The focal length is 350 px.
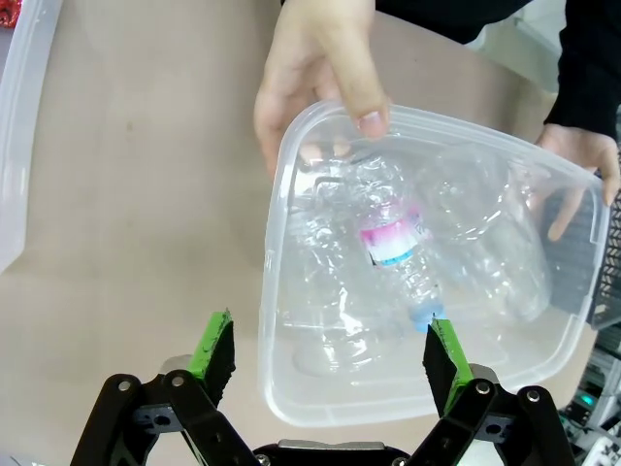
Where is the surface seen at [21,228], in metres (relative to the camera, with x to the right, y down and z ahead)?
(-0.287, -0.009, 0.266)

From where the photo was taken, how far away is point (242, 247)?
33.4cm

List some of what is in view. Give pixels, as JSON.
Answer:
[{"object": "pink-and-white label", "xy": [390, 239]}, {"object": "blue cap", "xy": [422, 315]}]

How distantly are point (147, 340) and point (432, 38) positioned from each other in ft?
1.50

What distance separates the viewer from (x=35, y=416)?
0.957ft

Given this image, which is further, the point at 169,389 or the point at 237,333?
the point at 237,333

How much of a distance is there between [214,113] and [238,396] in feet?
0.97

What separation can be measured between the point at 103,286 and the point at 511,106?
1.748 ft

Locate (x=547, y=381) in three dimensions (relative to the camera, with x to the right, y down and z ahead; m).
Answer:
(0.460, 0.277, 0.534)

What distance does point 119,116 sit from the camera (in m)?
0.28

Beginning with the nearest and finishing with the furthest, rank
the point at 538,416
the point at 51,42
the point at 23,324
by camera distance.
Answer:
the point at 538,416
the point at 51,42
the point at 23,324

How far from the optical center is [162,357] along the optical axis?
32.8 cm

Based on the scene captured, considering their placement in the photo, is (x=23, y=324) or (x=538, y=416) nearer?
(x=538, y=416)

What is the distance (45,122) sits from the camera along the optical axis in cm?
25.8

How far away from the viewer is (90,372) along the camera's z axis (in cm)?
30.7

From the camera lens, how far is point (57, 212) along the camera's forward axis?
0.907 feet

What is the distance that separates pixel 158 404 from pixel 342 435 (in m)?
0.39

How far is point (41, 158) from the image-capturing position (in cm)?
26.3
